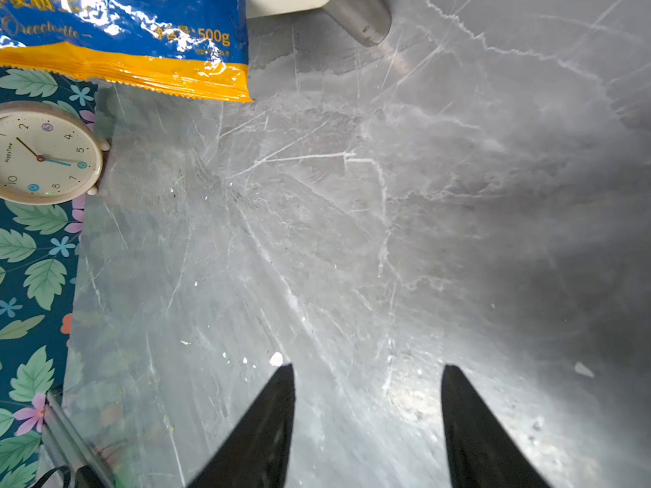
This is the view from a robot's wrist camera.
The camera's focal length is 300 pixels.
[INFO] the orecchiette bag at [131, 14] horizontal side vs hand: left
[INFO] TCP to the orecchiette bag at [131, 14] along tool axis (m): 0.099
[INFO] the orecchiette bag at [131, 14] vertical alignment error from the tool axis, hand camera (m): 0.098 up
